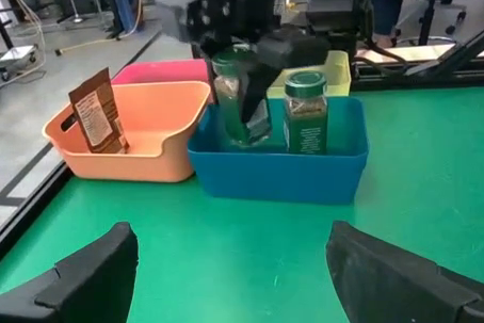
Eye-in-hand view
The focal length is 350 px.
The lateral correction needed for the brown packet at pixel (x=95, y=112) is to the left.
With the gripper as reference, the blue bin at pixel (x=275, y=160) sits to the right.
